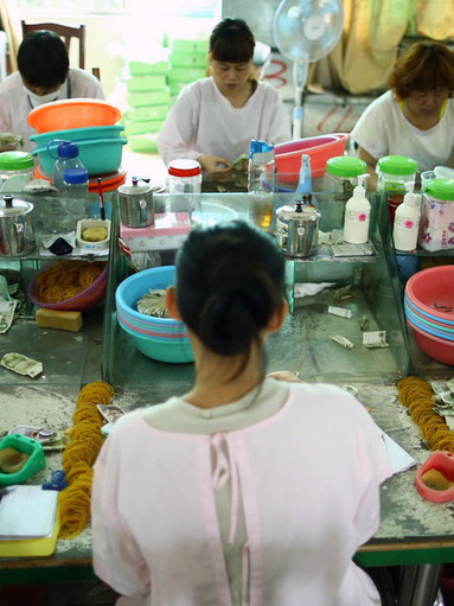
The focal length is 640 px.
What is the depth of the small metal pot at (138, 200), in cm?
230.9
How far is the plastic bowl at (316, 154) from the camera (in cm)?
317.0
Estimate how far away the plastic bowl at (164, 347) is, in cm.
221.9
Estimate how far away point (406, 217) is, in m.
2.385
